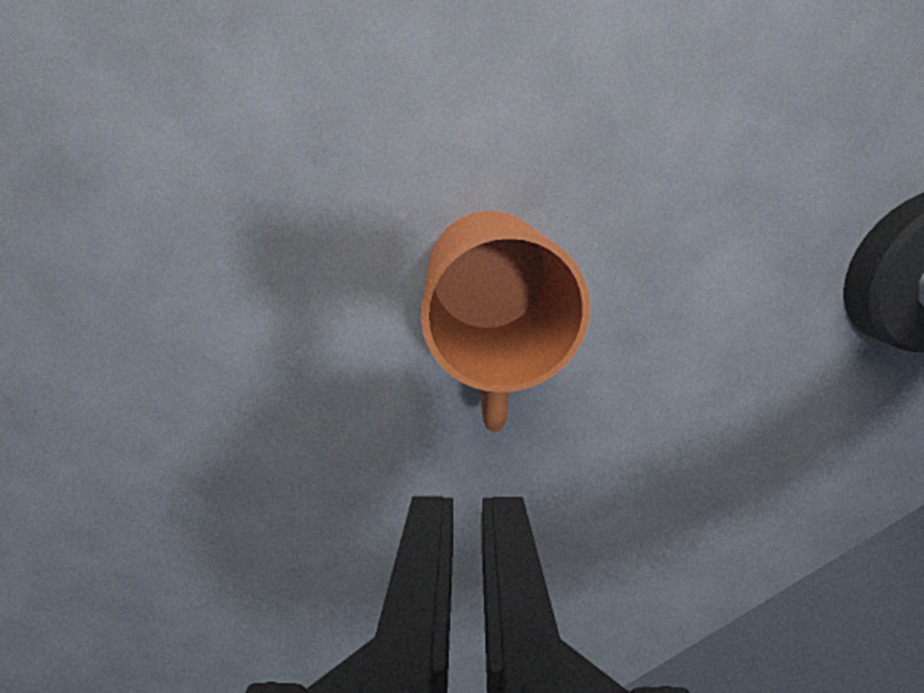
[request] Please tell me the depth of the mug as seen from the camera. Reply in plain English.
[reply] Around 25 cm.
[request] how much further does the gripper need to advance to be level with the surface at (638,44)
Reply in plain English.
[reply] 17 cm ahead.
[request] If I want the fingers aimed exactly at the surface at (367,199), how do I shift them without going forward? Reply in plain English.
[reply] Translate 5 cm to the left and 6 cm up.
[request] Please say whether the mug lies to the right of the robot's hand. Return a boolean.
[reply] true
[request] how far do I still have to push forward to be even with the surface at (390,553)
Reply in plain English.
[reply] Around 17 cm forward.
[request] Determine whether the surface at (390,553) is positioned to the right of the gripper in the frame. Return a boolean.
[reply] false
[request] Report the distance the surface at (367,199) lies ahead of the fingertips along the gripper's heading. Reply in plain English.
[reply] 16 cm from the fingertips.
